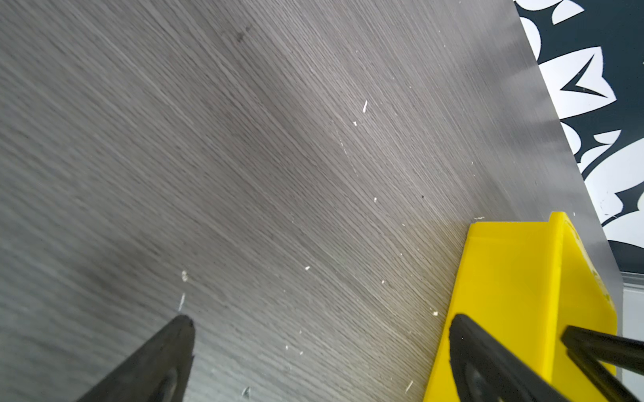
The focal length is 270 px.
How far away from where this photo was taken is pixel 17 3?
3.64 inches

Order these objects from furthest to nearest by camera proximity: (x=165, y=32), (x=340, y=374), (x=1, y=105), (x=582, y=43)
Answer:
1. (x=582, y=43)
2. (x=340, y=374)
3. (x=165, y=32)
4. (x=1, y=105)

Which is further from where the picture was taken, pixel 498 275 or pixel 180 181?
pixel 498 275

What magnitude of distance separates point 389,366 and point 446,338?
0.065 m

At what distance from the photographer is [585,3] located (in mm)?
401

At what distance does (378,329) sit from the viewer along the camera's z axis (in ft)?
0.645

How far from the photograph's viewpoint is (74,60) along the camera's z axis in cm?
10.2

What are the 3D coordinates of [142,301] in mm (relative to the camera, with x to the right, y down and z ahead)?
(-77, 40, 113)

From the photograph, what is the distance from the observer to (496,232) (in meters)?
0.253

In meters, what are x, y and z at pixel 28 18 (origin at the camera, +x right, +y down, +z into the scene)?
(-0.114, -0.066, 0.094)

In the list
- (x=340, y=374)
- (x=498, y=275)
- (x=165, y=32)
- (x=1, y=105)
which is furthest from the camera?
(x=498, y=275)

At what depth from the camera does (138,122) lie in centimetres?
11.4

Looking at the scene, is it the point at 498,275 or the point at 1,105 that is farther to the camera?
the point at 498,275

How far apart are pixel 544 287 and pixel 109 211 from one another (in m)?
0.268

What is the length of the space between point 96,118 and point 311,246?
12.2 centimetres

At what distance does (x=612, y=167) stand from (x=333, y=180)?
68.8 cm

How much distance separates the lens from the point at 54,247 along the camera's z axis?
9.7 centimetres

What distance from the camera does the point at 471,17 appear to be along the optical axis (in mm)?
325

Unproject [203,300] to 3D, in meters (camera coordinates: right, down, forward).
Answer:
(-0.057, 0.045, 0.127)

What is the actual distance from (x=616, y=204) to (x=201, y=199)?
854mm

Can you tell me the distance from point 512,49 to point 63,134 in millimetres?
525

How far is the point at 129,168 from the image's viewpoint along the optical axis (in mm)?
112
